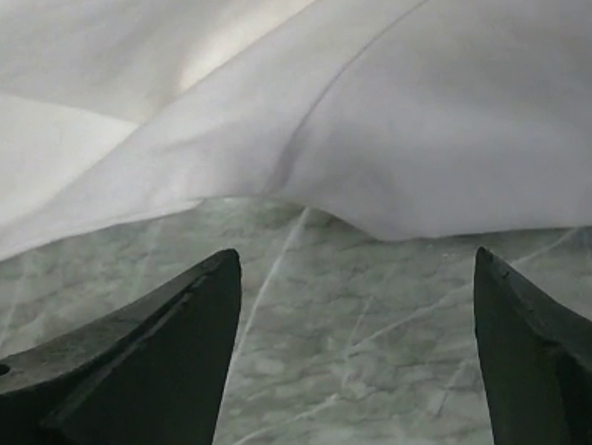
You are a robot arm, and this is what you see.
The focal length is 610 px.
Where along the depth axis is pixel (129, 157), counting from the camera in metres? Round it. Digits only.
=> 0.16
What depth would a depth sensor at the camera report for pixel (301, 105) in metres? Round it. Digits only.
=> 0.15
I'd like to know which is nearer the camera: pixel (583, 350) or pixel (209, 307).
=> pixel (583, 350)
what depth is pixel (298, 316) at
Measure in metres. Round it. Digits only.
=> 0.21
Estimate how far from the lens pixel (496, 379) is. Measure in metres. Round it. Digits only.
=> 0.11
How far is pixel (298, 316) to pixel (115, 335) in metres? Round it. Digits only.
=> 0.12
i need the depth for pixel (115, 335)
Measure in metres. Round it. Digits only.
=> 0.10
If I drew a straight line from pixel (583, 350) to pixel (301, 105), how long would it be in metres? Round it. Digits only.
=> 0.09
